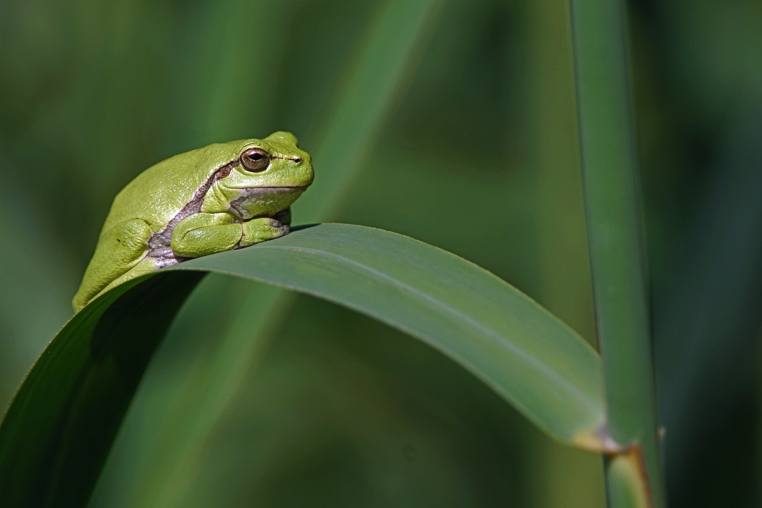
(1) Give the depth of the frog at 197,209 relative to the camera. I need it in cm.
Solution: 10.7
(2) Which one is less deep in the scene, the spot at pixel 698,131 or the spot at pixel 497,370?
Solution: spot at pixel 497,370
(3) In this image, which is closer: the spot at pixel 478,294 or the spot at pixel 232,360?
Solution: spot at pixel 478,294
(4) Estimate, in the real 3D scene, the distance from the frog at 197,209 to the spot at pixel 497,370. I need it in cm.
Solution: 6.4
